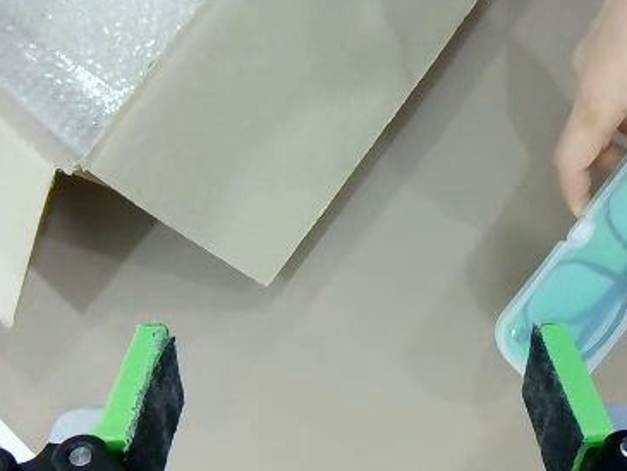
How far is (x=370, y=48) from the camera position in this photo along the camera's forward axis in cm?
34.2

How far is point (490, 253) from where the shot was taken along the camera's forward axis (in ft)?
1.206

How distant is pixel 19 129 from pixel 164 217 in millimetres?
94

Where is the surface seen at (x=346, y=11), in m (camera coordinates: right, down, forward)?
(0.016, -0.125, 0.331)

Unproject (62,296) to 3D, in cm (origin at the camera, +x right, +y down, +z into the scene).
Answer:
(-17.3, 4.4, 40.4)

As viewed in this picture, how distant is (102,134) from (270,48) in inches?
3.95

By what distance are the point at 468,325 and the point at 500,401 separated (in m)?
0.052

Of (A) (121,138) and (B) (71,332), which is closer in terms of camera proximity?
(A) (121,138)

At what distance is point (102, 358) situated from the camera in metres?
0.396

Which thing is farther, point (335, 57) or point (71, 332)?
point (71, 332)

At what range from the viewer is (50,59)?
0.408m

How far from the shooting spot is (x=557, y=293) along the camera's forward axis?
0.315 m

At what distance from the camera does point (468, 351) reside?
364 millimetres

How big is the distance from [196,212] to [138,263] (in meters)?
0.089

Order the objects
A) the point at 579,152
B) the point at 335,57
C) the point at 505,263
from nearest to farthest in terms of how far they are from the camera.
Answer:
the point at 579,152 < the point at 335,57 < the point at 505,263

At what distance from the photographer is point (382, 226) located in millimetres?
378

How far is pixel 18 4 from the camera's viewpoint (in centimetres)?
41.9
